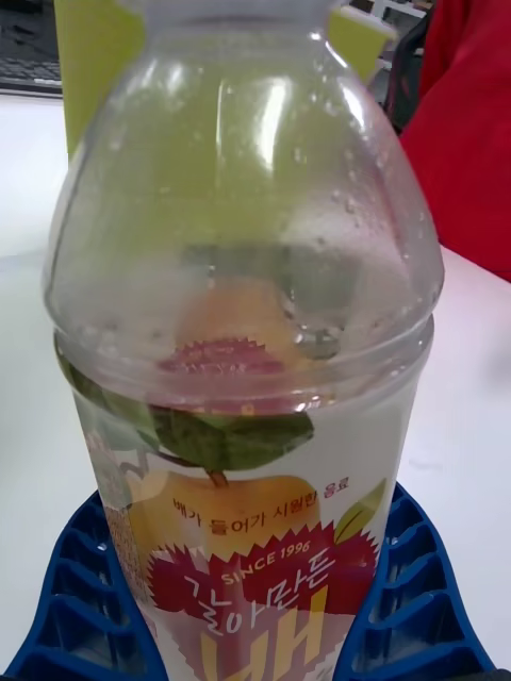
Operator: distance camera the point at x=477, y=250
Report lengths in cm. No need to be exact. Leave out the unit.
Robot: 66
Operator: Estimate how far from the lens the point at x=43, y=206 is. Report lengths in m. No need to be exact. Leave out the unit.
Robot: 0.42
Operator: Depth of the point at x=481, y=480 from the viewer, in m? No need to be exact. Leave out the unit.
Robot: 0.30
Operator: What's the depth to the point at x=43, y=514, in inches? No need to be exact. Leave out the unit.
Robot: 8
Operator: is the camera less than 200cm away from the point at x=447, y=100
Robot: Yep
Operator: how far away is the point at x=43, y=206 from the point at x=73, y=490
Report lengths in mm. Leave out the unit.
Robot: 318
